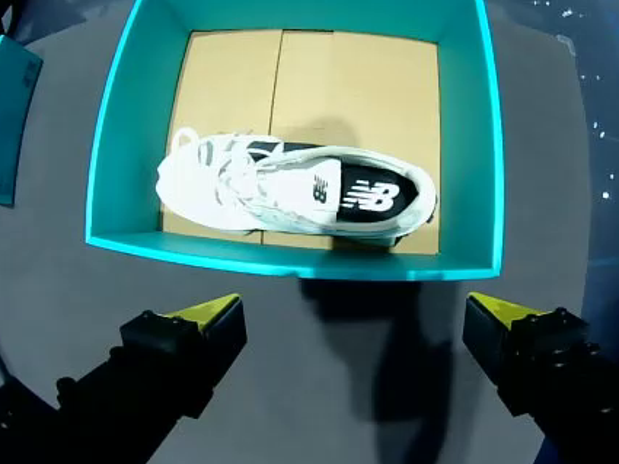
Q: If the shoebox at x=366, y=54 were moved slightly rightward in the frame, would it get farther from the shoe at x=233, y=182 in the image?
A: Yes.
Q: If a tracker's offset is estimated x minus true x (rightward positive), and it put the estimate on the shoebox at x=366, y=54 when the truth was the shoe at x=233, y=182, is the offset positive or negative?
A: Positive.
